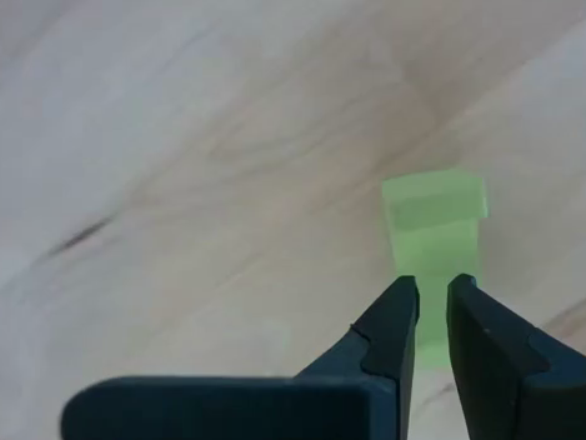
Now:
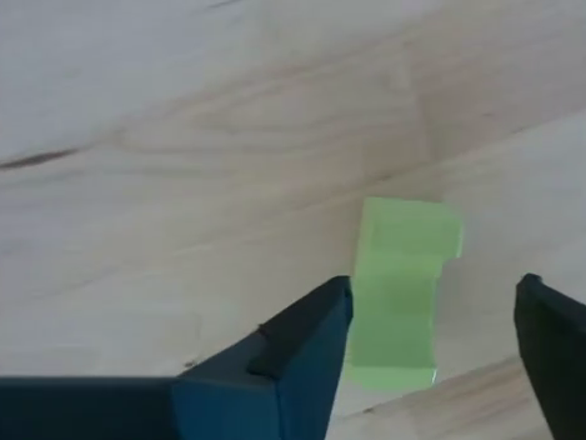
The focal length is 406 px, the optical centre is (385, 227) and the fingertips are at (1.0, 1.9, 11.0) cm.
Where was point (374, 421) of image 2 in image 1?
[454, 399]
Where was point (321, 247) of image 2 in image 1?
[358, 241]
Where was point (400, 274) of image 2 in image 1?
[436, 246]
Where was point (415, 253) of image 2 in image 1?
[444, 221]
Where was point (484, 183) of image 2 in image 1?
[496, 131]
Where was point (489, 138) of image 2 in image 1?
[486, 85]
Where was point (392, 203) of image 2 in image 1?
[410, 179]
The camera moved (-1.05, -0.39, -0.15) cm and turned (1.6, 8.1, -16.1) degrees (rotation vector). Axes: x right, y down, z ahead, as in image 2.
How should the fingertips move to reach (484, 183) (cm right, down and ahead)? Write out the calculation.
In image 1: (496, 131)
Lens distortion: small
Without the rotation = (496, 131) rotated by (-1.6, -8.1, 16.1) degrees = (456, 171)
Shift in x = 456 − 484 = -28 px
Pixels from centre = 456 − 385 = 71 px
Depth = (focal length × move right − pixels from centre × move ahead) / shift = (406 × (-1.05) − 71 × (-0.15)) / (-28) = (-426.3 − (-10.65)) / (-28) = -415.65 / (-28) = 14.8 cm
Right of the camera = (x − centre x) × depth / focal length = (484 − 385) × 14.8 / 406 = 3.6 cm
Down from the camera = (y − centre y) × depth / focal length = (183 − 227) × 14.8 / 406 = -1.6 cm
Offset = (right, down, depth) − fingertips = (3.6, -1.6, 14.8) − (1.0, 1.9, 11.0) = (2.6, -3.5, 3.8) cm
Between the fingers? no
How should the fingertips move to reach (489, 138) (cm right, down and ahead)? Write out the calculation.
In image 1: (486, 85)
Lens distortion: small
Without the rotation = (486, 85) rotated by (-1.6, -8.1, 16.1) degrees = (459, 126)
Shift in x = 459 − 489 = -30 px
Pixels from centre = 459 − 385 = 74 px
Depth = (focal length × move right − pixels from centre × move ahead) / shift = (406 × (-1.05) − 74 × (-0.15)) / (-30) = (-426.3 − (-11.1)) / (-30) = -415.2 / (-30) = 13.8 cm
Right of the camera = (x − centre x) × depth / focal length = (489 − 385) × 13.8 / 406 = 3.5 cm
Down from the camera = (y − centre y) × depth / focal length = (138 − 227) × 13.8 / 406 = -3.0 cm
Offset = (right, down, depth) − fingertips = (3.5, -3.0, 13.8) − (1.0, 1.9, 11.0) = (2.5, -4.9, 2.8) cm
Between the fingers? no
